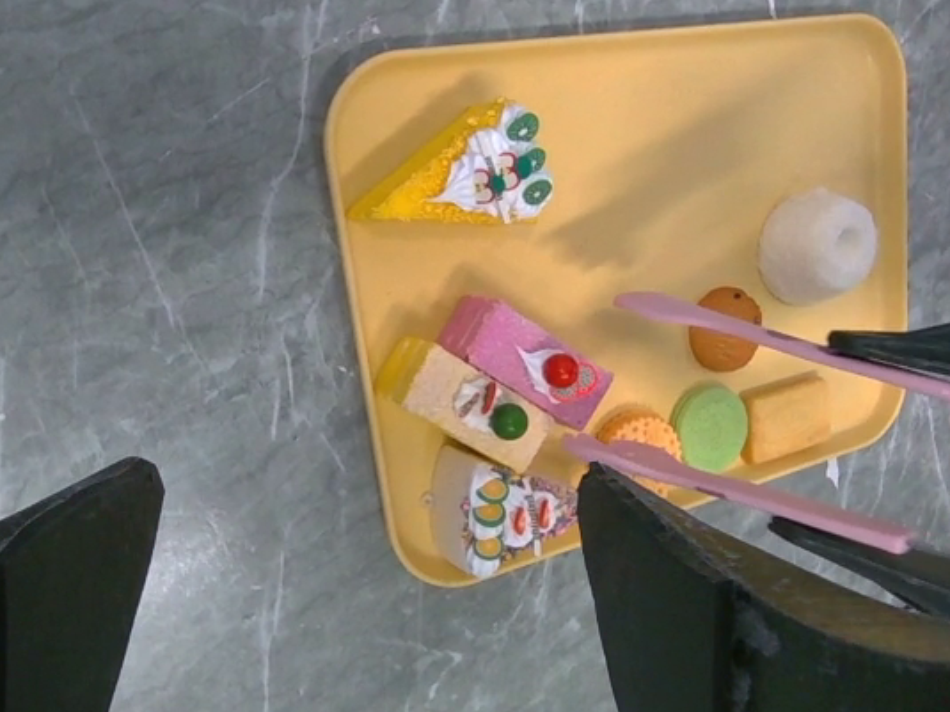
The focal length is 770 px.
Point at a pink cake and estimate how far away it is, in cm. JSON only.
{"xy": [489, 334], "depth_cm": 30.1}
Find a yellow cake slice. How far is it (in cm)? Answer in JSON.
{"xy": [473, 180], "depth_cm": 27.8}
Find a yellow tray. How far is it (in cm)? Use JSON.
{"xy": [714, 118], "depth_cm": 35.8}
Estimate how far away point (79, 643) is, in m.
0.113
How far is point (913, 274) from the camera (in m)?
0.428
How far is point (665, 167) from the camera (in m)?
0.353
